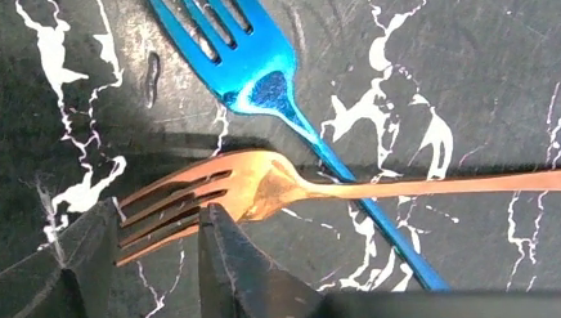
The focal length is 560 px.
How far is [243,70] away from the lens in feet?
0.460

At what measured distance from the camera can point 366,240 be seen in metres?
0.201

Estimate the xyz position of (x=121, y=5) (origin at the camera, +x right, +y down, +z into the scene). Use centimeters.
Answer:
(-3.7, -3.6, 12.6)

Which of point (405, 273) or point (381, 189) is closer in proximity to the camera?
point (381, 189)

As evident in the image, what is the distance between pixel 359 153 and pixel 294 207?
2.6 cm

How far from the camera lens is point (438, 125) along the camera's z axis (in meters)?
0.191

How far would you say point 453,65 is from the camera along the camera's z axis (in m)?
0.182

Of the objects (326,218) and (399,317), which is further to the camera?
(326,218)

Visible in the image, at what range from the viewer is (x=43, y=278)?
86mm

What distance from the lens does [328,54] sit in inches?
6.26

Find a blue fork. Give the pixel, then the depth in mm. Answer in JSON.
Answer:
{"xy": [228, 28], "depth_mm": 137}

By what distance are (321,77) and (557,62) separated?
90 millimetres

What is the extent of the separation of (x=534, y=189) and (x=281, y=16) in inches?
5.21

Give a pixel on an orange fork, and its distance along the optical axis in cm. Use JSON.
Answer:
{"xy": [408, 184], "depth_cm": 19.3}

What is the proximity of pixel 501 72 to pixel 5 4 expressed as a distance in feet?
0.497

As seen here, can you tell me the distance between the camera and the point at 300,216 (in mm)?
182

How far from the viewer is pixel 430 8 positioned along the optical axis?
0.550ft

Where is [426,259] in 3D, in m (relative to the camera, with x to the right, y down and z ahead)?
(0.053, 0.037, 0.220)
